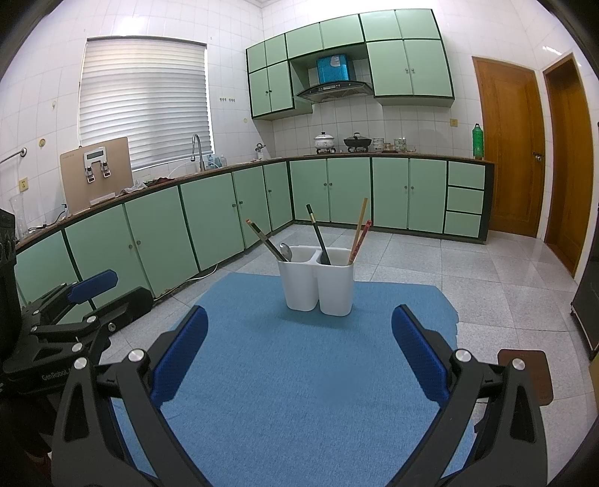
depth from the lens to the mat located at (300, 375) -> Approximately 32.4 cm.
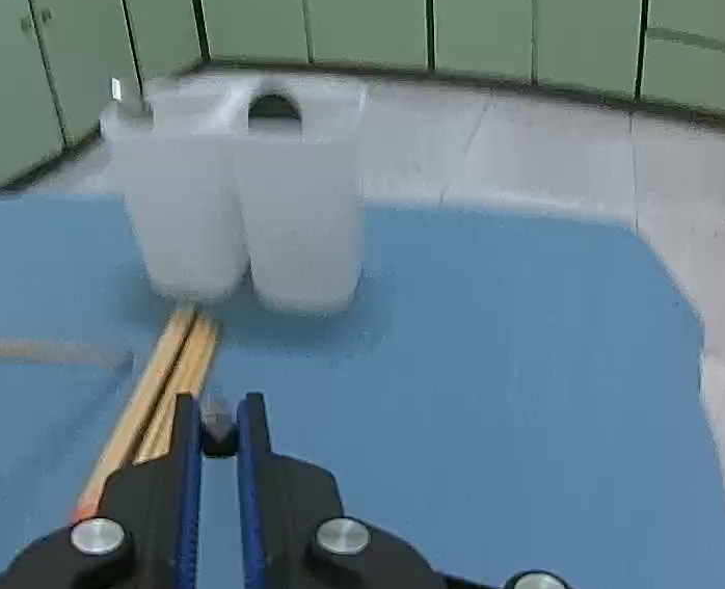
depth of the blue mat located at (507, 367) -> Approximately 35.3 cm.
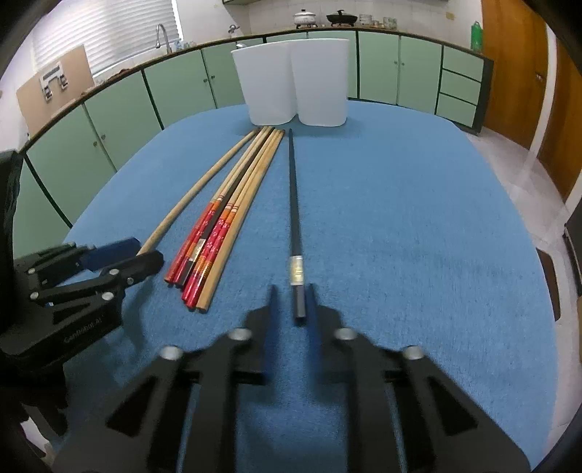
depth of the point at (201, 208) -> Approximately 19.1 cm.
